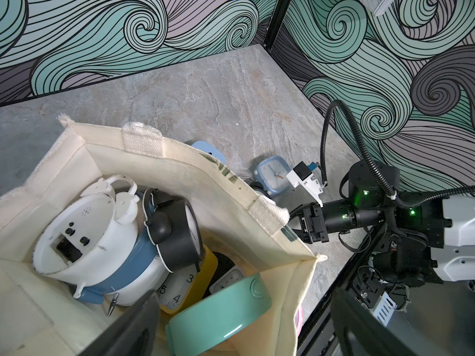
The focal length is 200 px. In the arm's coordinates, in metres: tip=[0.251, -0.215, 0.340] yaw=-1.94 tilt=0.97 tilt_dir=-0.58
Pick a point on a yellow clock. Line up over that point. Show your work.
Yellow clock: pixel (204, 275)
Spot straight below the gripper: (199, 292)
Gap right in the picture ≈ 0.005 m
Gap up in the picture ≈ 0.021 m
Picture right, in the arm's axes = (cos(yaw), sin(yaw)) = (cos(-1.94), sin(-1.94)) = (-0.361, -0.933)
Picture up, in the arm's axes = (-sin(yaw), cos(yaw)) = (0.933, -0.361)
Move = gap right × picture right + gap up × picture up = 0.005 × (-0.361, -0.933) + 0.021 × (0.933, -0.361) = (0.018, -0.012) m
New position = tip + move = (0.251, -0.215) + (0.018, -0.012) = (0.269, -0.227) m
Length of the move = √(0.018² + (-0.012)²) = 0.022 m
Lined up before the move (within 0.02 m)? 0.022 ≥ 0.02, so no
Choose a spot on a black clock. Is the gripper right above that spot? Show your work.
Black clock: pixel (177, 235)
Spot straight below the gripper: (199, 292)
Gap right in the picture ≈ -0.040 m
Gap up in the picture ≈ 0.057 m
Picture right, in the arm's axes = (cos(yaw), sin(yaw)) = (cos(-1.94), sin(-1.94)) = (-0.361, -0.933)
Picture up, in the arm's axes = (-sin(yaw), cos(yaw)) = (0.933, -0.361)
Move = gap right × picture right + gap up × picture up = -0.040 × (-0.361, -0.933) + 0.057 × (0.933, -0.361) = (0.068, 0.017) m
New position = tip + move = (0.251, -0.215) + (0.068, 0.017) = (0.319, -0.198) m
Length of the move = √(0.068² + 0.017²) = 0.070 m
Lined up (within 0.02 m)? 0.070 ≥ 0.02, so no
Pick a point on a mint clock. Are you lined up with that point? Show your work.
Mint clock: pixel (220, 310)
Spot straight below the gripper: (199, 292)
Gap right in the picture ≈ 0.014 m
Gap up in the picture ≈ -0.016 m
Picture right, in the arm's axes = (cos(yaw), sin(yaw)) = (cos(-1.94), sin(-1.94)) = (-0.361, -0.933)
Picture up, in the arm's axes = (-sin(yaw), cos(yaw)) = (0.933, -0.361)
Move = gap right × picture right + gap up × picture up = 0.014 × (-0.361, -0.933) + (-0.016) × (0.933, -0.361) = (-0.020, -0.007) m
New position = tip + move = (0.251, -0.215) + (-0.020, -0.007) = (0.231, -0.222) m
Length of the move = √((-0.020)² + (-0.007)²) = 0.021 m
Lined up (within 0.02 m)? 0.021 ≥ 0.02, so no
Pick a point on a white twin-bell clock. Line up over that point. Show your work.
White twin-bell clock: pixel (88, 227)
Spot straight below the gripper: (199, 292)
Gap right in the picture ≈ -0.129 m
Gap up in the picture ≈ 0.056 m
Picture right, in the arm's axes = (cos(yaw), sin(yaw)) = (cos(-1.94), sin(-1.94)) = (-0.361, -0.933)
Picture up, in the arm's axes = (-sin(yaw), cos(yaw)) = (0.933, -0.361)
Move = gap right × picture right + gap up × picture up = -0.129 × (-0.361, -0.933) + 0.056 × (0.933, -0.361) = (0.099, 0.100) m
New position = tip + move = (0.251, -0.215) + (0.099, 0.100) = (0.350, -0.115) m
Length of the move = √(0.099² + 0.100²) = 0.141 m
Lined up before the move (within 0.02 m)? 0.141 ≥ 0.02, so no
